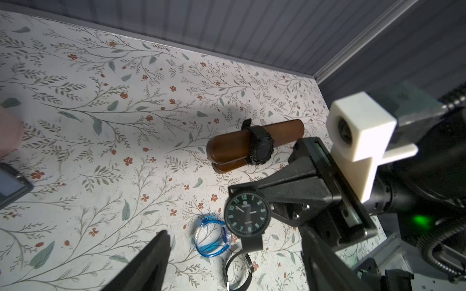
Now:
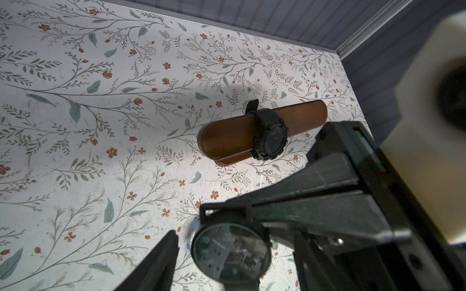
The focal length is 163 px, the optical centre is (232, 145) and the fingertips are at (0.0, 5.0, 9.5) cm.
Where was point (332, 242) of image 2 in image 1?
[304, 208]
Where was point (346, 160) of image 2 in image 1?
[310, 160]
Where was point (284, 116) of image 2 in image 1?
[271, 131]
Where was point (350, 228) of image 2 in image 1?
[311, 195]
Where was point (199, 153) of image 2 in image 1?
[201, 162]
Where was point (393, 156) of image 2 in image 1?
[335, 158]
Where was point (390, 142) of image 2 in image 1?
[332, 150]
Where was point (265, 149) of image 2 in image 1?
[257, 155]
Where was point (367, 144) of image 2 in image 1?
[322, 151]
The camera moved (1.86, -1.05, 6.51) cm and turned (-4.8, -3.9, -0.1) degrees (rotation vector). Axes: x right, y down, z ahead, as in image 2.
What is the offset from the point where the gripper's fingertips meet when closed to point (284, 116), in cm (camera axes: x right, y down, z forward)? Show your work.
Same point in image 1: (271, 131)
Lens distortion: small
With the camera's turn undone = (271, 131) rotated by (4.8, 3.9, 0.1) degrees = (283, 117)
Shift in x = 283 - 284 = -1 px, too small to triangulate
Depth ~ 24.3 cm
Right of the camera ~ 7.7 cm
Down from the camera ~ -4.0 cm
From the fingertips = (right, down, depth) - fingertips = (7.7, -4.0, 24.3) - (0.0, 5.0, 9.5) = (7.7, -9.0, 14.8) cm
If I closed now, would that point be between the fingertips? no
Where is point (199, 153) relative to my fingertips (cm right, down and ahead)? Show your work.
Same point in image 1: (201, 162)
Lens distortion: small
With the camera's turn undone = (201, 162) rotated by (4.8, 3.9, 0.1) degrees = (212, 148)
Shift in x = 212 - 199 = 13 px
Pixels from centre = 212 - 232 = -20 px
Depth = (focal length * move right - pixels from centre * move ahead) / shift = (163 * 1.86 - (-20) * 6.51) / 13 = (303.18 - (-130.2)) / 13 = 433.38 / 13 = 33.3 cm
Right of the camera = (x - centre x) * depth / focal length = (199 - 232) * 33.3 / 163 = -6.7 cm
Down from the camera = (y - centre y) * depth / focal length = (153 - 145) * 33.3 / 163 = 1.6 cm
From the fingertips = (right, down, depth) - fingertips = (-6.7, 1.6, 33.3) - (0.0, 5.0, 9.5) = (-6.7, -3.4, 23.8) cm
If I closed now, would that point be between the fingertips? no
